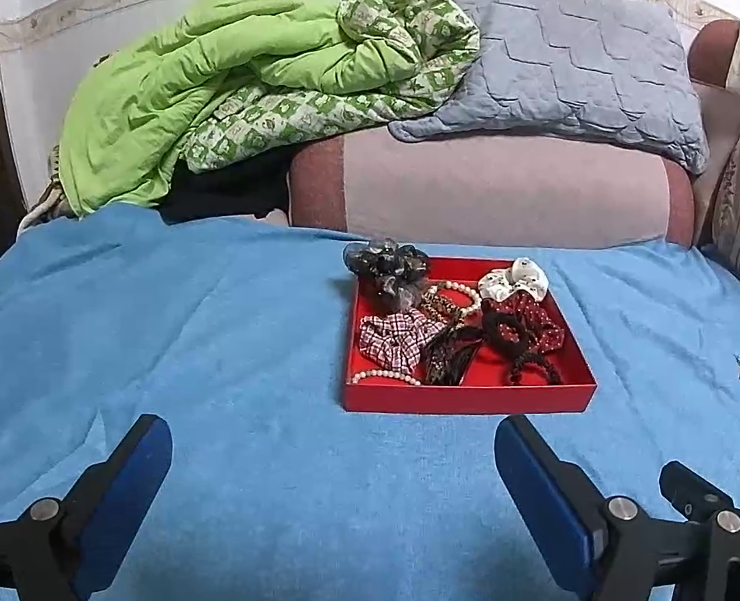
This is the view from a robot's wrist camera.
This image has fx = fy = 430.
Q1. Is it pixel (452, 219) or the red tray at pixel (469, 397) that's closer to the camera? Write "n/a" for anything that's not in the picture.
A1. The red tray at pixel (469, 397)

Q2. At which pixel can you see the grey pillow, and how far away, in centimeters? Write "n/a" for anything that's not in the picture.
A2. (566, 60), 61.7 cm

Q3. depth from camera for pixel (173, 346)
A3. About 42.3 cm

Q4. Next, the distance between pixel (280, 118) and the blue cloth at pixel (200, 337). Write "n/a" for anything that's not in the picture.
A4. About 39.8 cm

